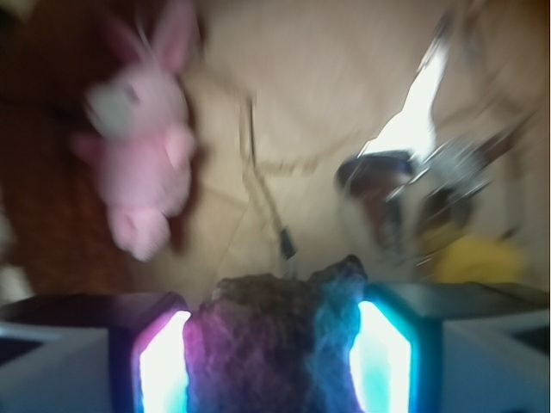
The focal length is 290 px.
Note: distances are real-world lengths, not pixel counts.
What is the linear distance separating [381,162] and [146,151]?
10.0 centimetres

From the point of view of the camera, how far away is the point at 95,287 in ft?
0.46

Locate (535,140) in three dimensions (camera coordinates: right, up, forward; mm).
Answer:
(115, 29, 107)

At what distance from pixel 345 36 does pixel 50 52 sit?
12.1cm

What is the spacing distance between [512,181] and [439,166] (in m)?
0.03

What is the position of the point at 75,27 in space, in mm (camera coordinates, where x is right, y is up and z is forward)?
(-74, 73, 104)

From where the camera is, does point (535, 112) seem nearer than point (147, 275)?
Yes

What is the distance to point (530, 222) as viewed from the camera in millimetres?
111

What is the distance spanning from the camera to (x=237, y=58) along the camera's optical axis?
129 mm

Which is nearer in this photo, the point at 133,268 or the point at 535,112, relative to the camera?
the point at 535,112

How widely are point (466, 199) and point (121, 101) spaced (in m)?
0.15

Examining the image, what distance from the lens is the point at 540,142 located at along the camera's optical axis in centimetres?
10.6

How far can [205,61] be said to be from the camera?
0.13 m

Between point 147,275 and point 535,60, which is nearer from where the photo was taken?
point 535,60

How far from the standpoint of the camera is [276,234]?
137 millimetres

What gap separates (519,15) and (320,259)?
0.14 m

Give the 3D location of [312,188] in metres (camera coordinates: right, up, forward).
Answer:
(0.023, 0.010, 0.131)

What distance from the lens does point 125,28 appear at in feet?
0.37

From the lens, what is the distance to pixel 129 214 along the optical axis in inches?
4.79

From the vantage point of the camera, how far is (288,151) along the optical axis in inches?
5.14

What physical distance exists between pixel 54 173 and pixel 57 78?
0.136 ft
